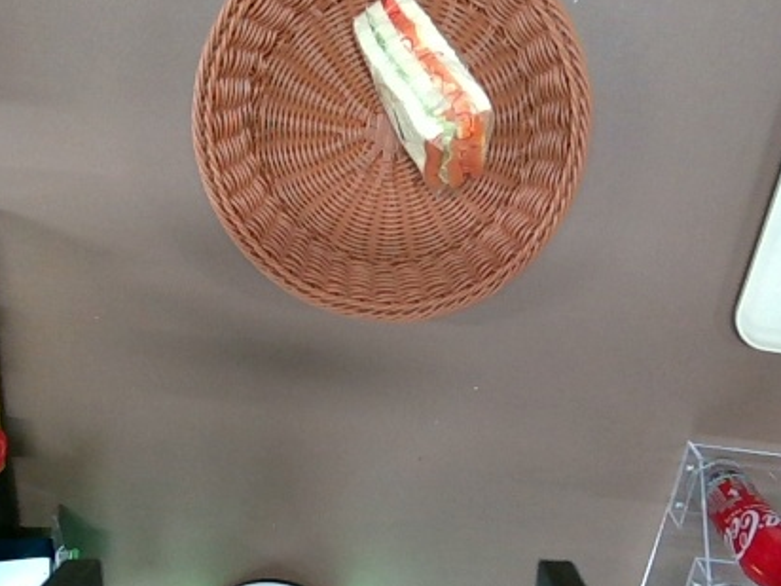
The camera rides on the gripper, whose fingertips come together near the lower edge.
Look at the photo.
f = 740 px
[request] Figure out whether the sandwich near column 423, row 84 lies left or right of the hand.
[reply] Right, no doubt.
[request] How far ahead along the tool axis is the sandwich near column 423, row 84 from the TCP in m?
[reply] 0.348 m or so.
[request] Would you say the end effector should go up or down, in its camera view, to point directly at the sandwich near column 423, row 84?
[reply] Looks like up.
